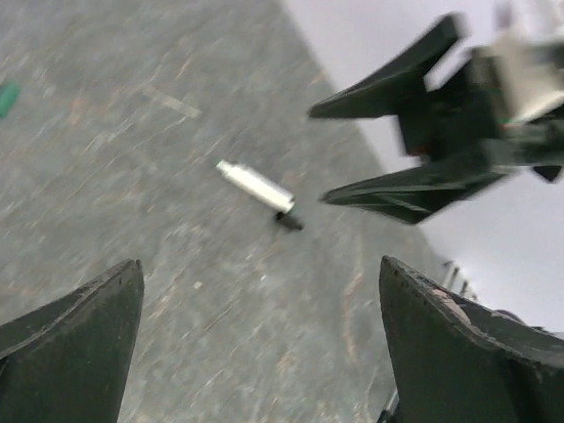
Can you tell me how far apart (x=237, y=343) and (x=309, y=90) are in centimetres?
43.0

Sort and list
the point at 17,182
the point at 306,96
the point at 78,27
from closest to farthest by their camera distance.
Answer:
the point at 17,182
the point at 78,27
the point at 306,96

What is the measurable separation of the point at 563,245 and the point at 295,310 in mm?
487

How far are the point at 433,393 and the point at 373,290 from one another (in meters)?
0.471

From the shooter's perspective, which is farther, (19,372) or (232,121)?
(232,121)

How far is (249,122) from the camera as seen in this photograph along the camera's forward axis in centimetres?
52.5

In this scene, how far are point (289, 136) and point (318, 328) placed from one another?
249mm

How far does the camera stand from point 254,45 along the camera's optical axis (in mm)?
613

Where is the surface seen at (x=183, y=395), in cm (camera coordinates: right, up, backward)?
(-7.2, -13.4, -31.8)

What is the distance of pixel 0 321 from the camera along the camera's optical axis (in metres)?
0.254

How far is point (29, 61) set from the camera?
34.2cm

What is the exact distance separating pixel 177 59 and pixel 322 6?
36.2cm

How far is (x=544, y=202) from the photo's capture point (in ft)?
2.234

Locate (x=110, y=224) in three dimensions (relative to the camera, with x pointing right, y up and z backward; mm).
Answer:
(-132, -10, -334)

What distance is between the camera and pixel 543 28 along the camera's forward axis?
9.30 inches

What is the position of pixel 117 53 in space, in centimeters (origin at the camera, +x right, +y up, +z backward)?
(-15.7, 15.0, -41.5)

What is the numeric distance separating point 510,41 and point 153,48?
335mm

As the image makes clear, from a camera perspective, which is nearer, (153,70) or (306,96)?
(153,70)

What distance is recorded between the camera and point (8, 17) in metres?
0.345

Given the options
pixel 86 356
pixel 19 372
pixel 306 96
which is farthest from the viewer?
pixel 306 96

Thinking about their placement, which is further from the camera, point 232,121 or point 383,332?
point 383,332

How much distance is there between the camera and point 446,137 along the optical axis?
31.7 centimetres

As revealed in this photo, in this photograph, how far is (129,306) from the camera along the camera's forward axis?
13.1cm
